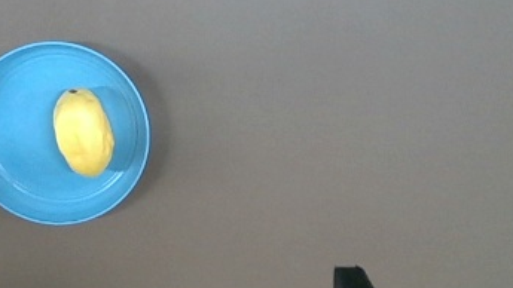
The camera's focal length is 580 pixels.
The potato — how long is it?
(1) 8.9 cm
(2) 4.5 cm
1
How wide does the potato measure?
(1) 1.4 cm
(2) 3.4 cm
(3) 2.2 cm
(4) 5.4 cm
4
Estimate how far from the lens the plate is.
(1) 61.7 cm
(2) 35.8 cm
1
